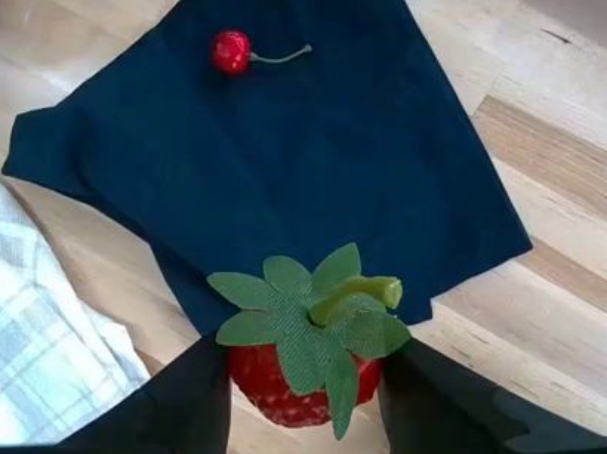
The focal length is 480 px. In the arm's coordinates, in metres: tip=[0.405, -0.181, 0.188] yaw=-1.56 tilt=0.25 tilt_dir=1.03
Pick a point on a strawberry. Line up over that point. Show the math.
Strawberry: at (311, 333)
Spot straight below the gripper: (310, 345)
Error right in the picture ≈ 0.002 m
Error up in the picture ≈ 0.009 m
Picture right, in the arm's axes = (cos(yaw), sin(yaw)) = (cos(-1.56), sin(-1.56)) = (0.011, -1.000)
Picture up, in the arm's axes = (-sin(yaw), cos(yaw)) = (1.000, 0.011)
Move = error right × picture right + error up × picture up = 0.002 × (0.011, -1.000) + 0.009 × (1.000, 0.011) = (0.009, -0.002) m
Goal = tip + move = (0.405, -0.181) + (0.009, -0.002) = (0.414, -0.183) m
Distance to move = √(0.009² + (-0.002)²) = 0.009 m
Already lined up (within 0.02 m)? 0.009 < 0.02, so yes
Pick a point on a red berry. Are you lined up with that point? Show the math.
Red berry: at (233, 45)
Spot straight below the gripper: (310, 345)
Error right in the picture ≈ -0.064 m
Error up in the picture ≈ 0.099 m
Picture right, in the arm's axes = (cos(yaw), sin(yaw)) = (cos(-1.56), sin(-1.56)) = (0.011, -1.000)
Picture up, in the arm's axes = (-sin(yaw), cos(yaw)) = (1.000, 0.011)
Move = error right × picture right + error up × picture up = -0.064 × (0.011, -1.000) + 0.099 × (1.000, 0.011) = (0.098, 0.065) m
Goal = tip + move = (0.405, -0.181) + (0.098, 0.065) = (0.503, -0.116) m
Distance to move = √(0.098² + 0.065²) = 0.118 m
Lined up (within 0.02 m)? 0.118 ≥ 0.02, so no
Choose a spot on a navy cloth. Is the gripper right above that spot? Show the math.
Navy cloth: at (305, 156)
Spot straight below the gripper: (310, 345)
Error right in the picture ≈ -0.026 m
Error up in the picture ≈ 0.040 m
Picture right, in the arm's axes = (cos(yaw), sin(yaw)) = (cos(-1.56), sin(-1.56)) = (0.011, -1.000)
Picture up, in the arm's axes = (-sin(yaw), cos(yaw)) = (1.000, 0.011)
Move = error right × picture right + error up × picture up = -0.026 × (0.011, -1.000) + 0.040 × (1.000, 0.011) = (0.040, 0.026) m
Goal = tip + move = (0.405, -0.181) + (0.040, 0.026) = (0.445, -0.155) m
Distance to move = √(0.040² + 0.026²) = 0.048 m
Lined up (within 0.02 m)? 0.048 ≥ 0.02, so no
